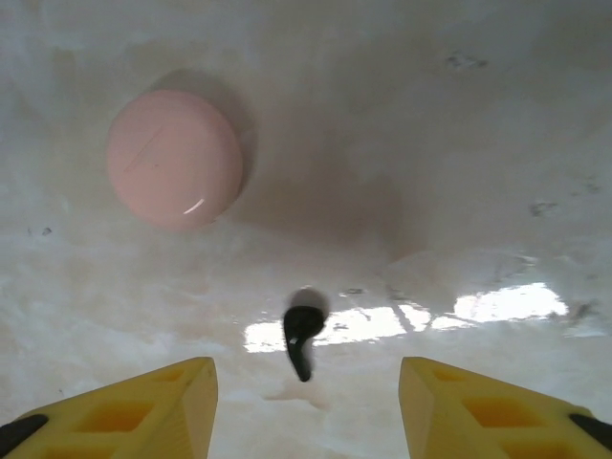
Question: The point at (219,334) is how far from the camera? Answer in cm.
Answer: 15.8 cm

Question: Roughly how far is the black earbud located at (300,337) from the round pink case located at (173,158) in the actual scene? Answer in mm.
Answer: 77 mm

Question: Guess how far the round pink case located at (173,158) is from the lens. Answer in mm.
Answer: 124 mm

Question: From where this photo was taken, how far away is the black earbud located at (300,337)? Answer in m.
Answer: 0.139 m

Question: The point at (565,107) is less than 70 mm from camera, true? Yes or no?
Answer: No

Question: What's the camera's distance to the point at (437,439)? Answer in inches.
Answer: 2.7 in

